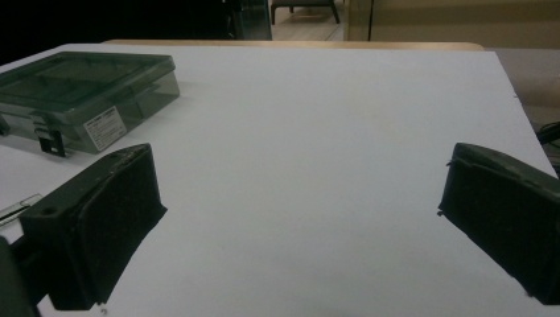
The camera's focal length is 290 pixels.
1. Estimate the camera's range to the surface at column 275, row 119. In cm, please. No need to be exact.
Approximately 28 cm.
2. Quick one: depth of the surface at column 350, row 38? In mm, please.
The camera is 1532 mm from the surface at column 350, row 38.
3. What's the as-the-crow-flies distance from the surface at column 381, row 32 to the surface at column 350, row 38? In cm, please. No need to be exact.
They're about 16 cm apart.
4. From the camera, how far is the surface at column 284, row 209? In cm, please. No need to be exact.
18 cm, roughly.
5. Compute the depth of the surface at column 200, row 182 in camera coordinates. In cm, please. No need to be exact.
The camera is 21 cm from the surface at column 200, row 182.
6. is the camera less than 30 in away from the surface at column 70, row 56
yes
